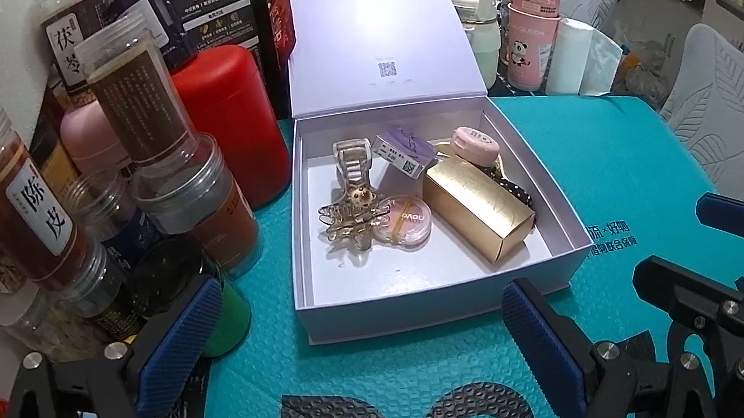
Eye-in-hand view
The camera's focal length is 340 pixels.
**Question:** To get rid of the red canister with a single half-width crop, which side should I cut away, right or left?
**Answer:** Left.

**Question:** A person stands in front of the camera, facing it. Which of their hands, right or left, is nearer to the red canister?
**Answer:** Right.

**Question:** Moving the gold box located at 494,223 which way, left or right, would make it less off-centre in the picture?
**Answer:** Left.

